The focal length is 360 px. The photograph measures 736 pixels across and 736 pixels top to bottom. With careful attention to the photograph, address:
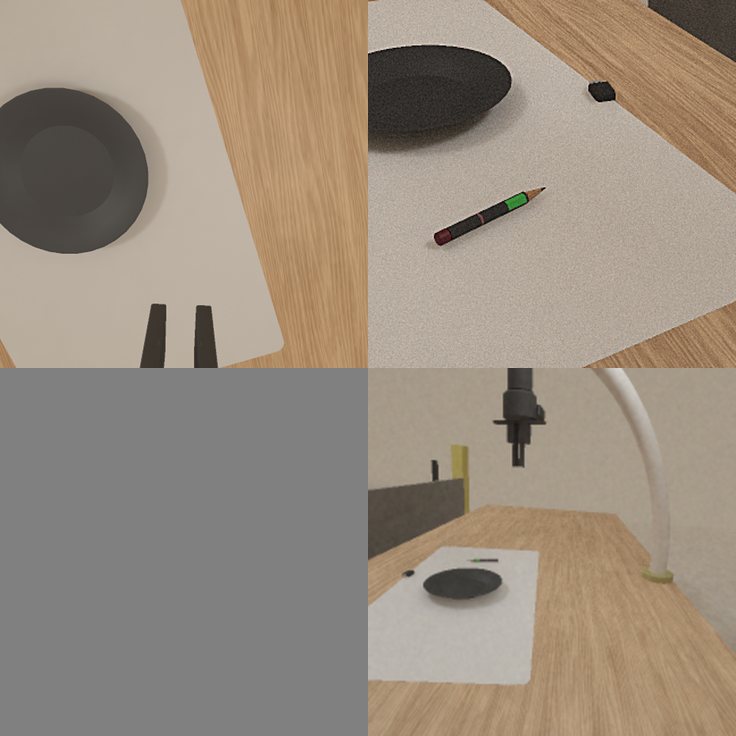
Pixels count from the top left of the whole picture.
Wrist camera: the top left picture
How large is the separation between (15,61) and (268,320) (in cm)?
43.0

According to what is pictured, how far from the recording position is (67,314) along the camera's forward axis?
46.1 cm

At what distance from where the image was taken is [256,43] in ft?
1.24

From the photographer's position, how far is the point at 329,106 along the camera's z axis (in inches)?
15.52

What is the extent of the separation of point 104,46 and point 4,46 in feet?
0.34

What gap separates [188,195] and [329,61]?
21.3cm

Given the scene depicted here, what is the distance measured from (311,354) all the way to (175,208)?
0.28m

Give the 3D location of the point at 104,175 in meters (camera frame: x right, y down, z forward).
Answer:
(-0.090, -0.010, 0.409)

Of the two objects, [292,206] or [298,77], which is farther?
[292,206]

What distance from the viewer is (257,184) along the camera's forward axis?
41.7 centimetres

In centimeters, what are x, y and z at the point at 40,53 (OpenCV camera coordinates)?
(-15.0, -13.6, 37.8)

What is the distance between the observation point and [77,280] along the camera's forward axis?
1.472ft

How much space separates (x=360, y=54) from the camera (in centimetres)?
38.0

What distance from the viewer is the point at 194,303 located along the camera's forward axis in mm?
458

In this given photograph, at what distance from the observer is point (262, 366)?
0.49 m
